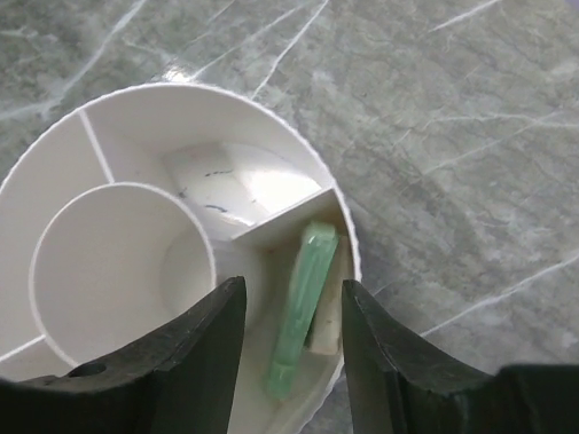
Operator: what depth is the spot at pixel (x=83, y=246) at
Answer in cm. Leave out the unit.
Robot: 16.0
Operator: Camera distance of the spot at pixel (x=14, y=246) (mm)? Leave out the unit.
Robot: 187
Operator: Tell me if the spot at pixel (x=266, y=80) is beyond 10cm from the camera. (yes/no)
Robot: yes
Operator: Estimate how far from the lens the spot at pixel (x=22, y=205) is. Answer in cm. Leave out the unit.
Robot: 18.5
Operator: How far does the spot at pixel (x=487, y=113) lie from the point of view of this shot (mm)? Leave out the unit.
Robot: 248
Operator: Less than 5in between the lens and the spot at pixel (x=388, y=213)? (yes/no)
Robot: no
